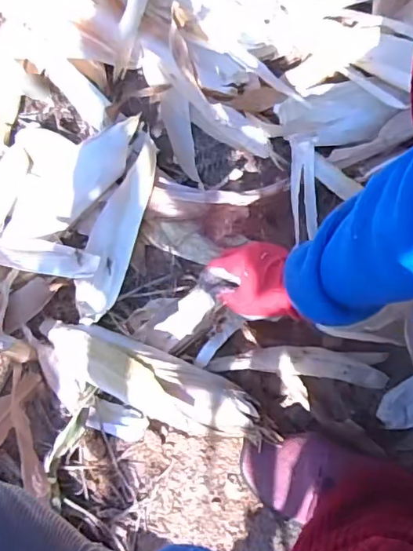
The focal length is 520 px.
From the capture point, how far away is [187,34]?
76.0 cm

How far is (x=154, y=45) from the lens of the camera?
2.369 feet

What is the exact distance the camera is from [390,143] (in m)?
0.68

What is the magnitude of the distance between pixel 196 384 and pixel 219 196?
0.787 ft

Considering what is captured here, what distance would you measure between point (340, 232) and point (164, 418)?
1.022 ft

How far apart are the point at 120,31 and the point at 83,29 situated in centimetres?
8.4

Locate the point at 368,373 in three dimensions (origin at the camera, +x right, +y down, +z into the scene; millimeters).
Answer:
(196, 119, 627)

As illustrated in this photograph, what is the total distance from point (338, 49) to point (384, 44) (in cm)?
6.4

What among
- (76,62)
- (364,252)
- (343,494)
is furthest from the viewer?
(76,62)

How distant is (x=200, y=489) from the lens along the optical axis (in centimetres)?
61.6

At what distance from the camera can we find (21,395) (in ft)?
2.09

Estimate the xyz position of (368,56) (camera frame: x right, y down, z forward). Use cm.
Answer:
(21.3, -28.7, 70.2)

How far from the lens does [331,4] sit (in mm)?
717

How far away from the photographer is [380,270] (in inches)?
15.81

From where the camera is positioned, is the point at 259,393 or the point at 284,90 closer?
the point at 259,393

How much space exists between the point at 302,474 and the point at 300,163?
37.0 centimetres

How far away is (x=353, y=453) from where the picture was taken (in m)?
0.57

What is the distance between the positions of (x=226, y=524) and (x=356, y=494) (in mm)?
198

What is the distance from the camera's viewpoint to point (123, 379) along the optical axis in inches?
23.63

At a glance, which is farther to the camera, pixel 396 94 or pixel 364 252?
pixel 396 94

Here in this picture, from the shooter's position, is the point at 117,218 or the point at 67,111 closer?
the point at 117,218

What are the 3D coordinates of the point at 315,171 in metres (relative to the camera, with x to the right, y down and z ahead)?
(0.134, -0.127, 0.651)

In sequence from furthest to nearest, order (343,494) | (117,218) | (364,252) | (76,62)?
(76,62), (117,218), (343,494), (364,252)
